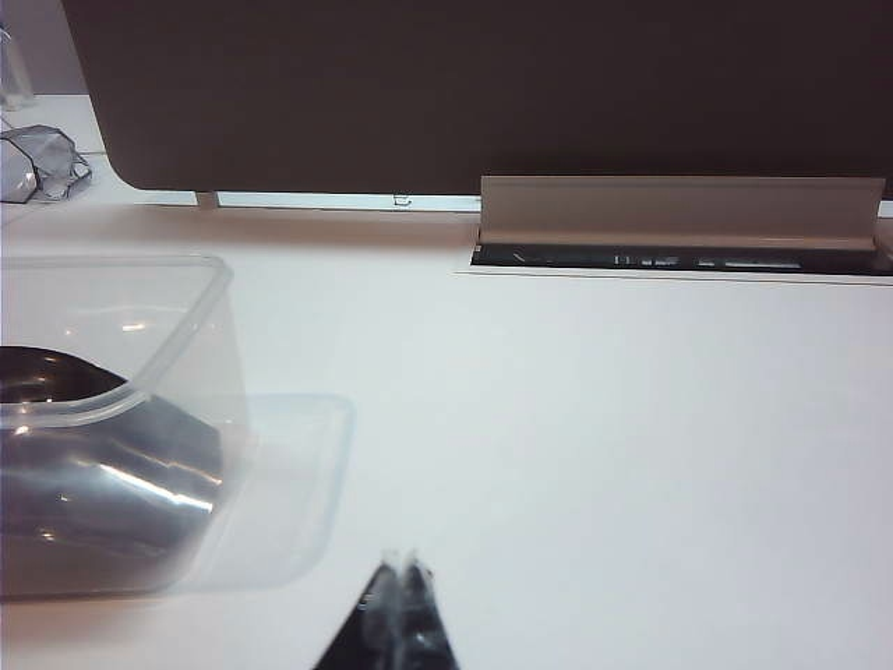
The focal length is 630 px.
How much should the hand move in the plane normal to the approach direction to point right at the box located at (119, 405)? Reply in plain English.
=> The sideways and vertical offset from the gripper's axis to the box located at (119, 405) is 11.2 centimeters left and 5.8 centimeters down.
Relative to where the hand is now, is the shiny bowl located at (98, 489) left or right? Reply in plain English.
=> Confirmed: left.
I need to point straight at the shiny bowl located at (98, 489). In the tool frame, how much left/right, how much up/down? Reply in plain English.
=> Move the gripper 13.9 centimeters left and 10.8 centimeters down.
